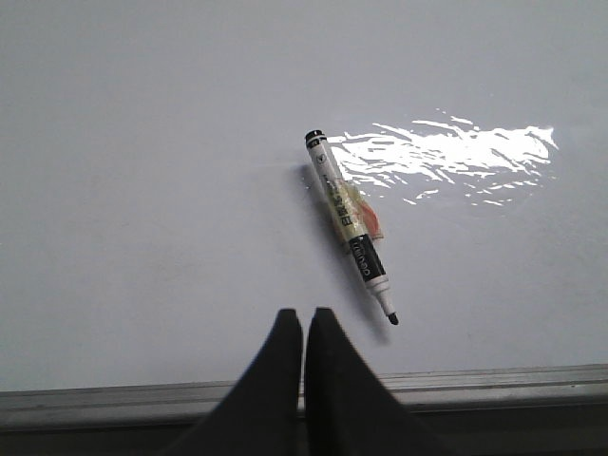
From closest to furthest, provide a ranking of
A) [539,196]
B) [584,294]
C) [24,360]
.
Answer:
[24,360] < [584,294] < [539,196]

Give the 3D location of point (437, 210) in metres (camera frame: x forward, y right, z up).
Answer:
(0.325, 0.092, -0.001)

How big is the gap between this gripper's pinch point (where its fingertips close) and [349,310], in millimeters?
184

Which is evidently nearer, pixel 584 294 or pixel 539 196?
pixel 584 294

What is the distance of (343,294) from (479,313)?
0.087m

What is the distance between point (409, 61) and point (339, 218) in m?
0.159

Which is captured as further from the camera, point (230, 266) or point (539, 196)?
point (539, 196)

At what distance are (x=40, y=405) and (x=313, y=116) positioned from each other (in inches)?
9.93

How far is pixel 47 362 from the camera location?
277mm

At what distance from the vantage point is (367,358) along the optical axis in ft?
0.936

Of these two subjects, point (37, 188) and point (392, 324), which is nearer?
point (392, 324)

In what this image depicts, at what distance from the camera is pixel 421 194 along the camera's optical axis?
32.9 cm

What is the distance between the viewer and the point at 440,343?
0.290 m

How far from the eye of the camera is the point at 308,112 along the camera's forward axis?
0.352 m

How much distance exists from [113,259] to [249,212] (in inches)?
3.60

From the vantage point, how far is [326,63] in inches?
14.58

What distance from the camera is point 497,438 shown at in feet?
0.968

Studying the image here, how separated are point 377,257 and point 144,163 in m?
0.174

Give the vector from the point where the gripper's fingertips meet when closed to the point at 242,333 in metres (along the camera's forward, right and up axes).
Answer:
(0.171, -0.038, -0.043)

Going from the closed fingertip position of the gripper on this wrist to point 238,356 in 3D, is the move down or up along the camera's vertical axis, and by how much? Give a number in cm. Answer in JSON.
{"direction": "down", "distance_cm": 5.6}

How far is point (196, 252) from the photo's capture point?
1.004 feet

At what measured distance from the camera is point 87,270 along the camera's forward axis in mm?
298

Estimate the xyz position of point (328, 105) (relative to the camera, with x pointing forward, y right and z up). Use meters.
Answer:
(0.355, 0.018, 0.078)

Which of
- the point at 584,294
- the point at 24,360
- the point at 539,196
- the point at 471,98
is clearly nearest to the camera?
the point at 24,360

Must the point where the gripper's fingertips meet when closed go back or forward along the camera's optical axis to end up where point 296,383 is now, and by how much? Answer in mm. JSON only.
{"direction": "back", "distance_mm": 35}

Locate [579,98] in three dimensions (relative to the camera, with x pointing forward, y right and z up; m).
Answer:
(0.366, 0.213, 0.086)

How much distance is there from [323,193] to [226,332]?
113 mm
